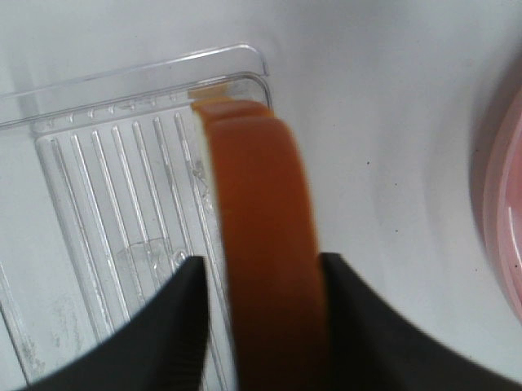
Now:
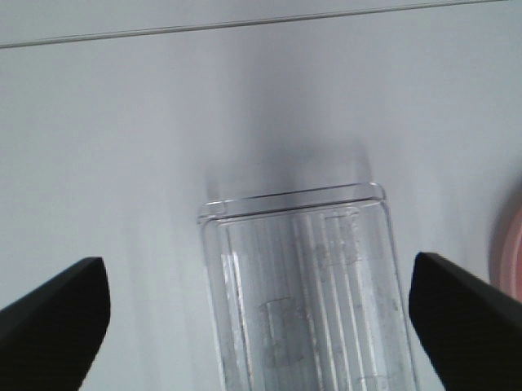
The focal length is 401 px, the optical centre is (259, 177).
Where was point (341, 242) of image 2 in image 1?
hidden
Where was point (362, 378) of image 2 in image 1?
hidden
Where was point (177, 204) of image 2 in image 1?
out of view
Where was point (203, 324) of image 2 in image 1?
[41, 280]
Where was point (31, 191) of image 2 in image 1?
out of view
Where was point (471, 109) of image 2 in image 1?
out of view
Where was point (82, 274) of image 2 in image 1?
on the gripper
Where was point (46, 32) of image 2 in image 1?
out of view
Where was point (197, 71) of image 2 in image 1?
out of view
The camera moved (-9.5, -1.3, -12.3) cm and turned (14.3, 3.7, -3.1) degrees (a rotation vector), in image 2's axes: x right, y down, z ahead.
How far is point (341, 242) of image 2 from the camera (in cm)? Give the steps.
Match in image 1: hidden, so can't triangulate
Depth by eye ≈ 32.8 cm
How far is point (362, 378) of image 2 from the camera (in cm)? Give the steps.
Match in image 1: hidden, so can't triangulate
Depth by eye ≈ 32.2 cm
